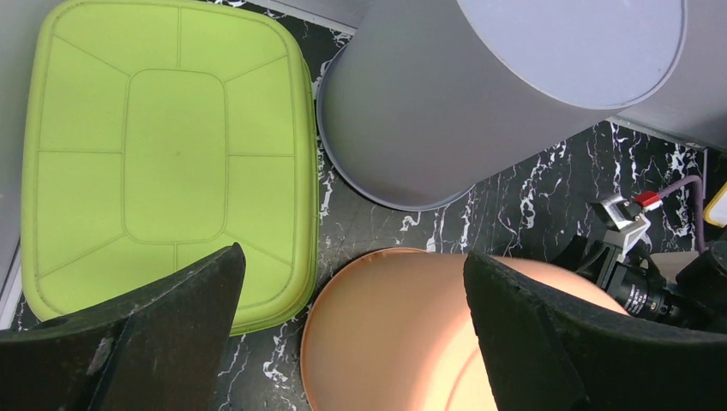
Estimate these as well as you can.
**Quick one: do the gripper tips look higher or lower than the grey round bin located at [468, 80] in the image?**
lower

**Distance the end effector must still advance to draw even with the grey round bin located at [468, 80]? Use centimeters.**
13.0

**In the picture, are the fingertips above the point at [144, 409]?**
yes

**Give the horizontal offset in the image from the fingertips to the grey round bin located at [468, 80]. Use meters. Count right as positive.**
0.071

